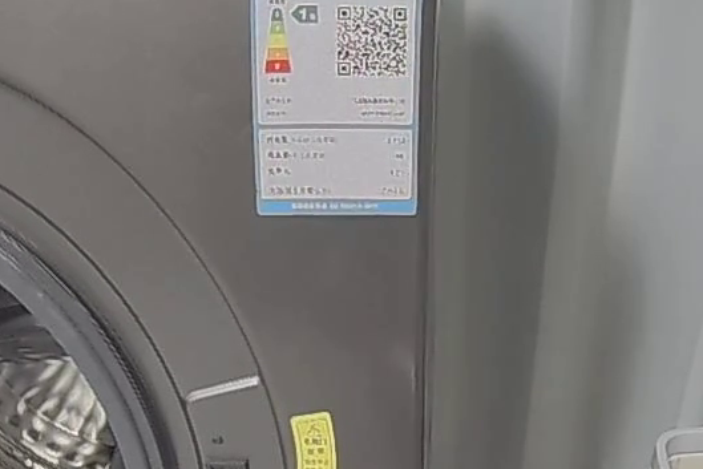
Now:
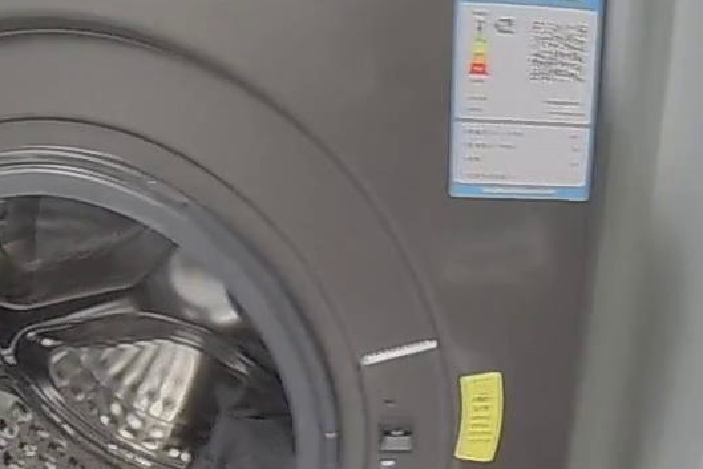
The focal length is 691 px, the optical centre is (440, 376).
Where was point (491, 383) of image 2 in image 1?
[321, 423]
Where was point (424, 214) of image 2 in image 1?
[231, 236]
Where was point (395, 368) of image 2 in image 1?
[220, 405]
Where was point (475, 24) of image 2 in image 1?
[271, 14]
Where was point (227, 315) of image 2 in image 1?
hidden
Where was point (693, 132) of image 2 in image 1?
[649, 132]
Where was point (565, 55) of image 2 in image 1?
[380, 44]
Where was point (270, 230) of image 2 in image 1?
[78, 255]
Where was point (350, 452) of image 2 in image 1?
out of view
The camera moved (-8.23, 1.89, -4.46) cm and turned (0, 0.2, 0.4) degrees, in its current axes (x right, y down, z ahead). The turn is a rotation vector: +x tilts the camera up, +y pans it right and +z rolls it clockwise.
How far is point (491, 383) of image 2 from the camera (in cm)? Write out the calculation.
Match in image 1: (321, 423)
Lens distortion: small
With the camera's turn undone = (321, 423) rotated by (0, -0.2, -0.4) degrees = (319, 424)
Shift in x = 319 - 491 = -172 px
Pixels from centre = 319 - 440 = -121 px
Depth = (focal length * move right - pixels from centre * move ahead) / shift = (691 * (-8.23) - (-121) * (-4.46)) / (-172) = (-5686.93 - 539.66) / (-172) = -6226.59 / (-172) = 36.2 cm
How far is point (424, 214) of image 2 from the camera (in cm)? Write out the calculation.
Match in image 1: (231, 236)
Lens distortion: too large to triangulate
Depth ≈ 32.8 cm
